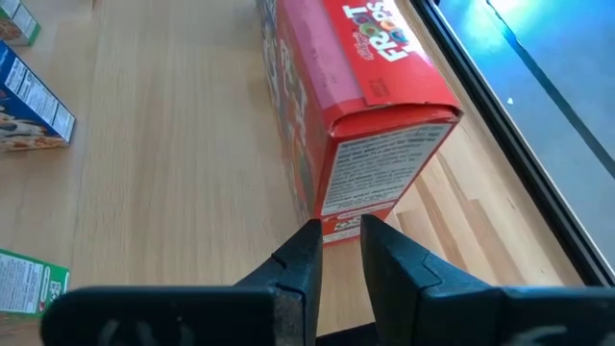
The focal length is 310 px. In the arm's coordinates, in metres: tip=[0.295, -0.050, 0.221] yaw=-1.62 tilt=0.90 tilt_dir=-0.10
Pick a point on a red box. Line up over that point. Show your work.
Red box: at (356, 114)
Going straight down, the gripper lands at: (322, 281)
Offset right in the picture ≈ -0.001 m
Offset up in the picture ≈ 0.018 m
Picture right, in the arm's axes = (cos(yaw), sin(yaw)) = (cos(-1.62), sin(-1.62)) = (-0.049, -0.999)
Picture up, in the arm's axes = (-sin(yaw), cos(yaw)) = (0.999, -0.049)
Move = offset right · picture right + offset up · picture up = -0.001 · (-0.049, -0.999) + 0.018 · (0.999, -0.049) = (0.018, 0.000) m
Target = tip + move = (0.295, -0.050) + (0.018, 0.000) = (0.313, -0.050) m
Length of the move = √(0.018² + 0.000²) = 0.018 m
Lined up already (within 0.02 m)? 0.018 < 0.02, so yes
